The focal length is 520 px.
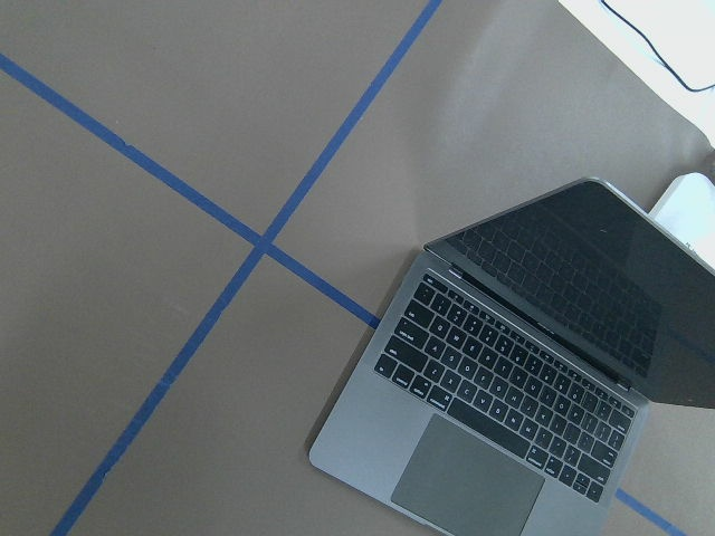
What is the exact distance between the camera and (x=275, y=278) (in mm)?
446

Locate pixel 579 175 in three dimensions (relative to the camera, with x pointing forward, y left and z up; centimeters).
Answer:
(54.3, -23.2, 9.9)

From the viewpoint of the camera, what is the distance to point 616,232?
1.038 ft

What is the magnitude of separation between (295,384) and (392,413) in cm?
9.1

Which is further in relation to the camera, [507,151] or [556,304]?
[507,151]

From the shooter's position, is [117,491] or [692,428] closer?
[117,491]

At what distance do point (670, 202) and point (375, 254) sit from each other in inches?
13.48

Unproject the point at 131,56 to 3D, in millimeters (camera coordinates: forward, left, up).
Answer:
(423, 185, 175)

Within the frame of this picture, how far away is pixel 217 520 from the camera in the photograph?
420 mm

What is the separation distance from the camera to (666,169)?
576 mm

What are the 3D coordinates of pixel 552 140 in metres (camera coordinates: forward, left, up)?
(0.535, -0.201, 0.134)

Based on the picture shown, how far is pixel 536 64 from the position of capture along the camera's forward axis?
0.535 meters

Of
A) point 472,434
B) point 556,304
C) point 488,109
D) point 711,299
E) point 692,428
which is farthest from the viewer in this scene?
point 692,428

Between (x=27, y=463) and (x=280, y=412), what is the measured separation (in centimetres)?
19.1

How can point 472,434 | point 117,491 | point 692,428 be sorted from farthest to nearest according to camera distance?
point 692,428 > point 472,434 > point 117,491

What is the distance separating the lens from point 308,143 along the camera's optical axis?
0.461 m

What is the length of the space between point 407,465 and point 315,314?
15.7 centimetres

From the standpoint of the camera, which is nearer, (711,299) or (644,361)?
(711,299)

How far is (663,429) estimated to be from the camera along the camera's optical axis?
55.4cm

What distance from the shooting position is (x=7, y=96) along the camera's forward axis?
39.6 centimetres

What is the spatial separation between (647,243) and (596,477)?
1.013ft

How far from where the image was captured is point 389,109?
0.485 metres

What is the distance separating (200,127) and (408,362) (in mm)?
271
